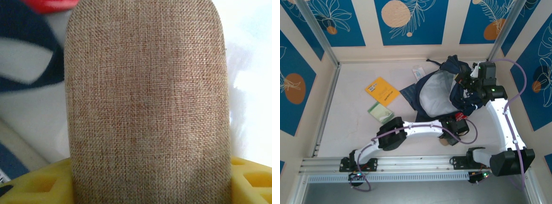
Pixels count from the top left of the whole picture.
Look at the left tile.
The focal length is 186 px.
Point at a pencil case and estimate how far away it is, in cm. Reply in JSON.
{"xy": [148, 100], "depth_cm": 6.0}
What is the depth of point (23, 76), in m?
0.096
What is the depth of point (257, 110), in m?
0.095
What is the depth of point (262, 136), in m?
0.096
